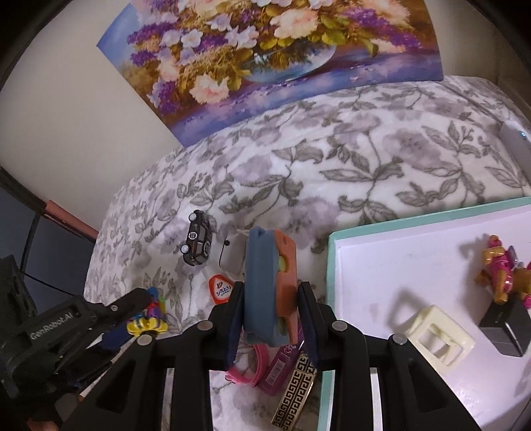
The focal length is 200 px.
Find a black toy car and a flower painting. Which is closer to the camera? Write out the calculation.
Black toy car: pixel (196, 249), depth ≈ 23.5 cm
Flower painting: pixel (209, 65), depth ≈ 26.2 cm
Compare the depths: 23.5 < 26.2
Closer to the camera: black toy car
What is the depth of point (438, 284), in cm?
12.2
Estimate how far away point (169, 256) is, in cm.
29.6
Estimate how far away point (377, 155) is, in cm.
19.8
